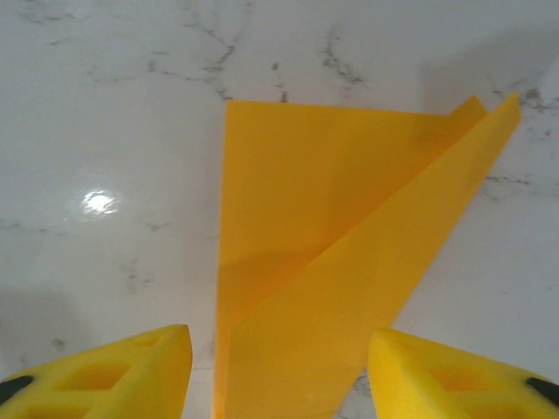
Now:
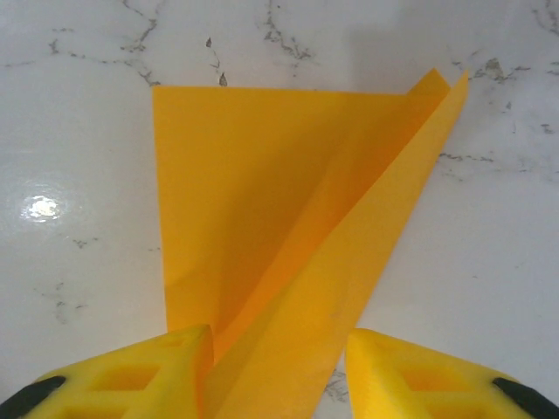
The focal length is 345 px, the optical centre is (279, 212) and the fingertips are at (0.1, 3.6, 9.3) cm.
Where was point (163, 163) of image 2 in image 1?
[228, 165]
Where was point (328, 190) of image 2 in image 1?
[369, 198]
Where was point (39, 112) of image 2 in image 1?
[134, 117]
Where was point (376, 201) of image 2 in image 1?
[413, 211]
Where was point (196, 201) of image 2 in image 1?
[252, 198]
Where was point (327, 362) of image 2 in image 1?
[354, 359]
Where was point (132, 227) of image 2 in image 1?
[197, 216]
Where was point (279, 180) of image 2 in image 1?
[326, 186]
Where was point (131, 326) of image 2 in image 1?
[186, 301]
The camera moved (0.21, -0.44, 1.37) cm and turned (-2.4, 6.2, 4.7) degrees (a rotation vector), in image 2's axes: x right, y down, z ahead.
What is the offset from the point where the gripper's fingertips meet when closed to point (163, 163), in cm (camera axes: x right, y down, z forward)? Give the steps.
In image 1: (228, 165)
Lens distortion: small
Corrected for the turn = (228, 165) rotated by (2.4, -6.2, -4.7) degrees = (184, 155)
Parallax in x = 184 - 163 = 21 px
Pixels from centre = 184 - 279 = -95 px
Depth = (focal length × move right - pixels from centre × move ahead) / parallax = (345 × 0.21 - (-95) × 1.37) / 21 = (72.45 - (-130.15)) / 21 = 202.6 / 21 = 9.6 cm
Right of the camera = (x - centre x) × depth / focal length = (163 - 279) × 9.6 / 345 = -3.2 cm
Down from the camera = (y - centre y) × depth / focal length = (163 - 212) × 9.6 / 345 = -1.4 cm
Offset = (right, down, depth) - fingertips = (-3.2, -1.4, 9.6) - (0.1, 3.6, 9.3) = (-3.3, -5.0, 0.3) cm
If I closed now, would that point be between the fingertips? no
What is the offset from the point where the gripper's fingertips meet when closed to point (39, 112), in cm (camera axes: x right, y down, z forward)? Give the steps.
In image 1: (134, 117)
Lens distortion: small
Corrected for the turn = (134, 117) rotated by (2.4, -6.2, -4.7) degrees = (77, 110)
Parallax in x = 77 - 39 = 38 px
Pixels from centre = 77 - 279 = -202 px
Depth = (focal length × move right - pixels from centre × move ahead) / parallax = (345 × 0.21 - (-202) × 1.37) / 38 = (72.45 - (-276.74)) / 38 = 349.19 / 38 = 9.2 cm
Right of the camera = (x - centre x) × depth / focal length = (39 - 279) × 9.2 / 345 = -6.4 cm
Down from the camera = (y - centre y) × depth / focal length = (112 - 212) × 9.2 / 345 = -2.7 cm
Offset = (right, down, depth) - fingertips = (-6.4, -2.7, 9.2) - (0.1, 3.6, 9.3) = (-6.5, -6.3, -0.1) cm
If I closed now, would that point be between the fingertips? no
